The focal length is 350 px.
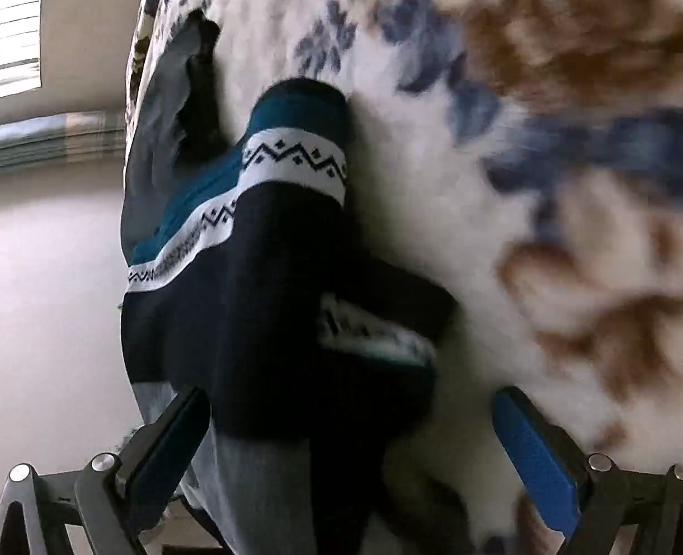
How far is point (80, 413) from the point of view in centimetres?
145.4

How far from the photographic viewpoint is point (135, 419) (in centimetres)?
162.6

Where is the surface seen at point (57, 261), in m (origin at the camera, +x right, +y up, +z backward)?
(-1.608, 0.111, -1.462)

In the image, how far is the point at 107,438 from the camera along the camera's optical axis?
59.30 inches

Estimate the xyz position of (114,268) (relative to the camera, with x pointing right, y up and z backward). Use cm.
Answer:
(-130.8, 6.3, -168.0)

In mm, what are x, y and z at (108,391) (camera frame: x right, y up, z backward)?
(-1358, -642, -1582)

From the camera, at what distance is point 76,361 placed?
4.890ft

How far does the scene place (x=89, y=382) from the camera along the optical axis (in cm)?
152.6

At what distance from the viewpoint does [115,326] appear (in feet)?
5.39

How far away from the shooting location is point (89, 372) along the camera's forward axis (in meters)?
1.53

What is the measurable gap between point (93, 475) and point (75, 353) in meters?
2.08

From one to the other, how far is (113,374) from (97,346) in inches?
7.30

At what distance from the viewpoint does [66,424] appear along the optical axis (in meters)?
1.39

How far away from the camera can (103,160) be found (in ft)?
4.61
